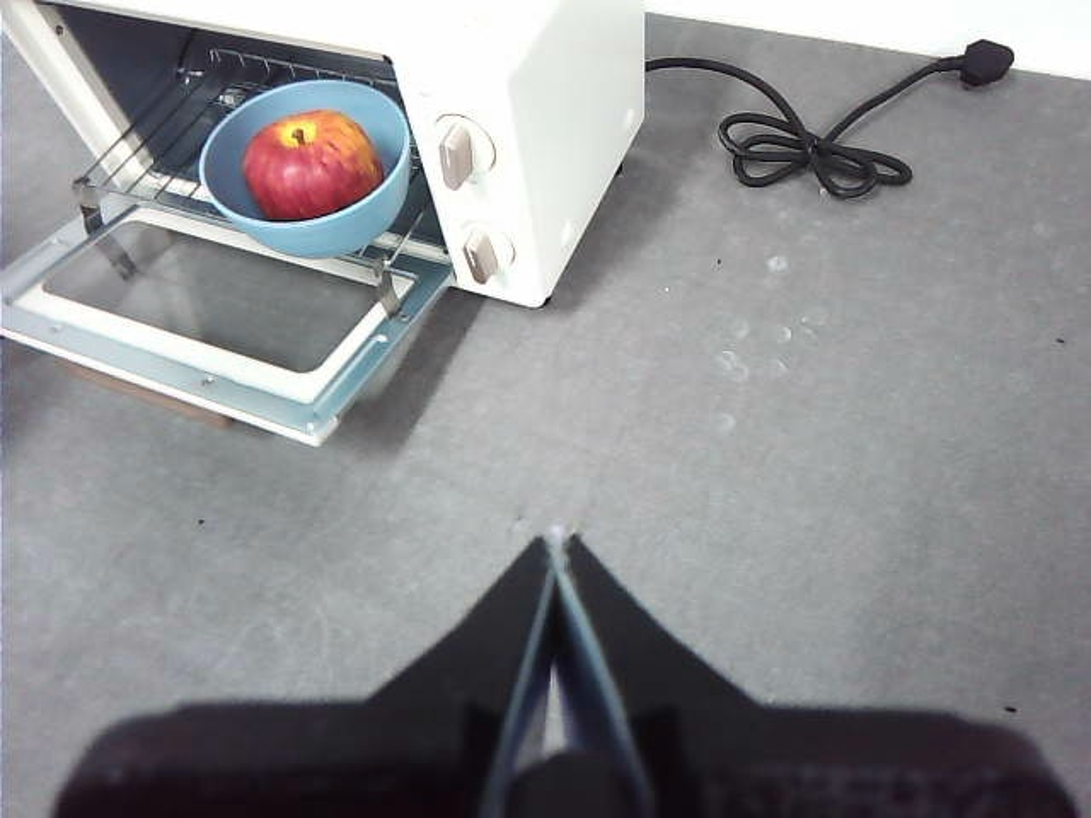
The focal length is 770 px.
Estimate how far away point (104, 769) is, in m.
0.052
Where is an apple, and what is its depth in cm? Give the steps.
Pixel: (312, 162)
Edge pixels: (252, 193), (368, 135)
Apparent size = √((368 - 252)² + (193 - 135)²) = 130 px
True size ≈ 7.2 cm
Depth = focal length × true size / apparent size = 770 × 7.2 / 130 = 42.6 cm
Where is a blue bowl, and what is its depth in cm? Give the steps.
Pixel: (334, 234)
Edge pixels: (200, 168), (409, 168)
Apparent size = 409 - 200 = 209 px
True size ≈ 11.4 cm
Depth = focal length × true size / apparent size = 770 × 11.4 / 209 = 42.0 cm
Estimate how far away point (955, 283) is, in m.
0.530
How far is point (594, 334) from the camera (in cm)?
53.2
